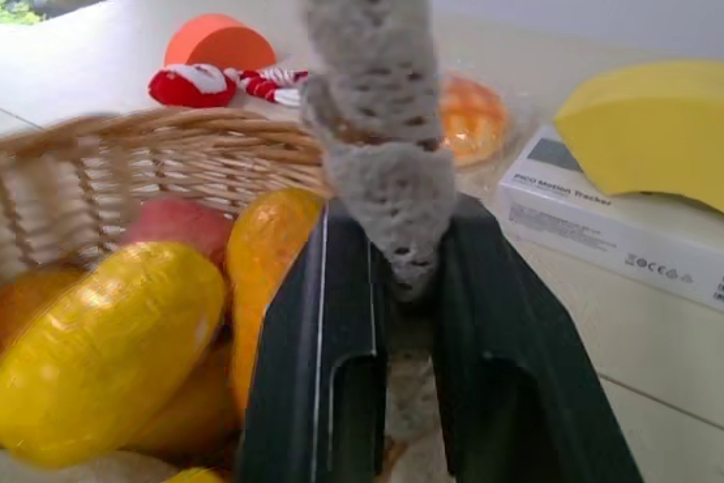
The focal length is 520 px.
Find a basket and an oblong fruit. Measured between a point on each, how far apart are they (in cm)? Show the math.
Basket: at (52, 195), depth ≈ 20.8 cm
Oblong fruit: at (116, 345), depth ≈ 14.6 cm
Difference across the image ≈ 6.7 cm
Depth difference = 20.8 - 14.6 = 6.2 cm
Distance = √(difference across the image² + depth difference²) = √(6.7² + 6.2²) = 9.1 cm
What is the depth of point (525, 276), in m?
0.07
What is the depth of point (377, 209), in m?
0.07
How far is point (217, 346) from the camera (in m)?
0.18
